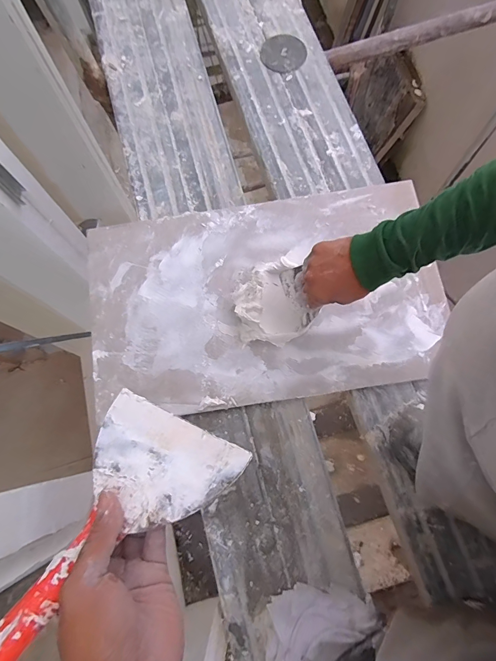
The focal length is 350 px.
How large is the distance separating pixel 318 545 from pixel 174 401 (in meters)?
0.309

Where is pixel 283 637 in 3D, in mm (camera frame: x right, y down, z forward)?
(49, 429, 494)

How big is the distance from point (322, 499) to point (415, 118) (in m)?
2.444

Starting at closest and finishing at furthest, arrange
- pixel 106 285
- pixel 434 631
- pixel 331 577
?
pixel 434 631
pixel 331 577
pixel 106 285

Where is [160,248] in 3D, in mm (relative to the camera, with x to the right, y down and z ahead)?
(-156, -146, 629)

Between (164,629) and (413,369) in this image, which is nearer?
(164,629)

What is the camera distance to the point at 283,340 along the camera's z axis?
582mm

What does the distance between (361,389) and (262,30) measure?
0.783m

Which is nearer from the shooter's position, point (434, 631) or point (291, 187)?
point (434, 631)

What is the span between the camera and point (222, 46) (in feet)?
2.455

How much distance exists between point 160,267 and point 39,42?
1.210m

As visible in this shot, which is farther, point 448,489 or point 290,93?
point 290,93

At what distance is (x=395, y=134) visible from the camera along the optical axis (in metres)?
2.332

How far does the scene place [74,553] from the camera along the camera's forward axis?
259 millimetres

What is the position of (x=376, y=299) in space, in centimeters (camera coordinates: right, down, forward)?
(21.9, -5.3, 60.2)

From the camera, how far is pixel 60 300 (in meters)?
1.196

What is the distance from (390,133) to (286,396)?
2.430m

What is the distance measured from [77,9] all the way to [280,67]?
0.948 m

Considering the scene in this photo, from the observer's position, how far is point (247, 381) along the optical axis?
1.887 ft

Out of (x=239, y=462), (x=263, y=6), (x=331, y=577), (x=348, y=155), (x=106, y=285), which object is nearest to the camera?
(x=239, y=462)

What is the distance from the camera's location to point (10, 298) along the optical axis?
1.104 metres

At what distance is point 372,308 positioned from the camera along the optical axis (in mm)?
597

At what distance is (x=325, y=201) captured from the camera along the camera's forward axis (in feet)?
2.119
